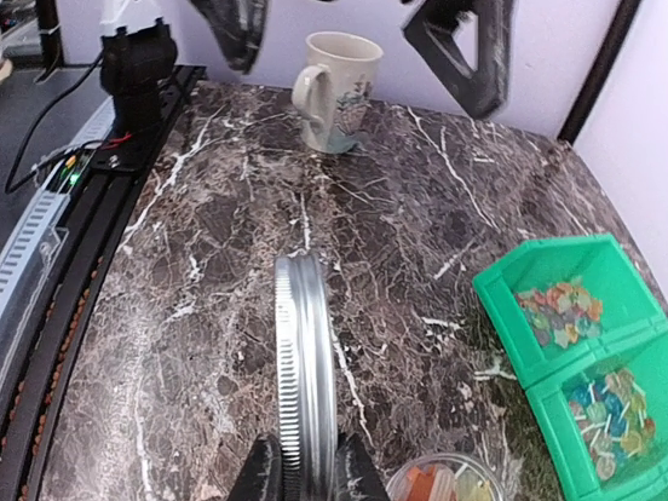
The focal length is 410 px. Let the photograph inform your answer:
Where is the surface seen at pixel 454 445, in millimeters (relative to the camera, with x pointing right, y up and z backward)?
(99, -157, -302)

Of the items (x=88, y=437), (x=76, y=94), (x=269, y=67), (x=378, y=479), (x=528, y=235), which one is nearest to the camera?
(x=378, y=479)

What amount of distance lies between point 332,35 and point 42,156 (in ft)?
1.309

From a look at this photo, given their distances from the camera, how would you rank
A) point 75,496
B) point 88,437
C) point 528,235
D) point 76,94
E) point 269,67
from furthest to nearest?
point 269,67
point 76,94
point 528,235
point 88,437
point 75,496

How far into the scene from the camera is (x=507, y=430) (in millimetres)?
316

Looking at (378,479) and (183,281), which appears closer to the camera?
(378,479)

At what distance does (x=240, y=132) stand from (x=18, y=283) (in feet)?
1.104

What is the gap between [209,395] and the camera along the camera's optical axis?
0.295 meters

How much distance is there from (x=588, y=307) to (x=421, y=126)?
0.371 m

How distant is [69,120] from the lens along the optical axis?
1.598ft

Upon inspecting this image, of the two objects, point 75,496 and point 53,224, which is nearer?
point 75,496

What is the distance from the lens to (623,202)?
1.994 feet

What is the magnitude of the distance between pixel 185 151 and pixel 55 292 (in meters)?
0.240

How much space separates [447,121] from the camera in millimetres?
657

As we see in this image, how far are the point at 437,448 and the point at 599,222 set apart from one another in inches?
18.23

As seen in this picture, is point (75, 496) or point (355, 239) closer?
point (75, 496)

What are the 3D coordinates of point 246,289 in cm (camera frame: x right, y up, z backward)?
(-7.9, -3.6, -36.7)

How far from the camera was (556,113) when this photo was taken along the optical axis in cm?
74.3

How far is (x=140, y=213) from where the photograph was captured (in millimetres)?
403

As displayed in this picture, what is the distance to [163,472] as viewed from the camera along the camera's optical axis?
0.812ft

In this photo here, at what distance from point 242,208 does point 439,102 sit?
1.548ft

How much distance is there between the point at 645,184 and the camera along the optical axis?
556 mm

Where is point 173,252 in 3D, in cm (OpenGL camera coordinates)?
(-15.4, -0.2, -37.8)
